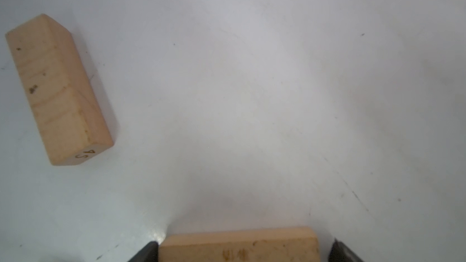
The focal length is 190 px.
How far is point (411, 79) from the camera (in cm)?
10.3
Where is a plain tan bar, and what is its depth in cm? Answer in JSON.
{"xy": [58, 88], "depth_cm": 9.7}
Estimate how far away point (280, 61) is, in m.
0.106
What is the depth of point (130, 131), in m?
0.107
